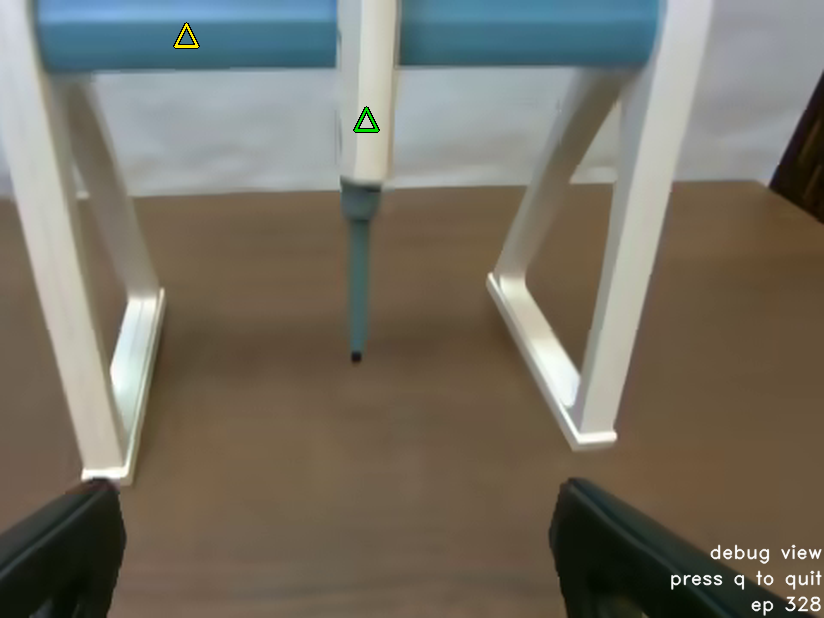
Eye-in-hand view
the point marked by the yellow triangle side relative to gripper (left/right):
Left.
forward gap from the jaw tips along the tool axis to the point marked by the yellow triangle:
19.5cm.
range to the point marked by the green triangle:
22.6cm.
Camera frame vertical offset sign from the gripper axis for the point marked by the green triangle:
Up.
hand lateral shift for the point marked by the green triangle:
0.9cm to the right.
